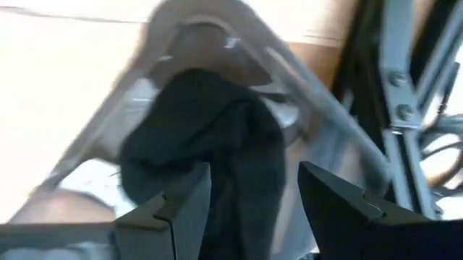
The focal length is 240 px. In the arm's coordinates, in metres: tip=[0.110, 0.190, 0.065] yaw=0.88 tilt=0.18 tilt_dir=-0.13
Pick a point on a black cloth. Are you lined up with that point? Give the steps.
Black cloth: pixel (210, 144)
Where the gripper would land: (247, 127)
Offset right in the image ≈ -0.023 m
Offset up in the image ≈ -0.007 m
Image right, in the arm's axes = (cos(yaw), sin(yaw)) = (cos(0.88), sin(0.88)) = (0.637, 0.771)
Image up, in the arm's axes = (-sin(yaw), cos(yaw)) = (-0.771, 0.637)
Move = offset right × image right + offset up × image up = -0.023 × (0.637, 0.771) + (-0.007) × (-0.771, 0.637) = (-0.009, -0.022) m
Target = tip + move = (0.110, 0.190) + (-0.009, -0.022) = (0.101, 0.168) m
Distance to move = √((-0.009)² + (-0.022)²) = 0.024 m
Lined up (within 0.02 m)? 0.024 ≥ 0.02, so no
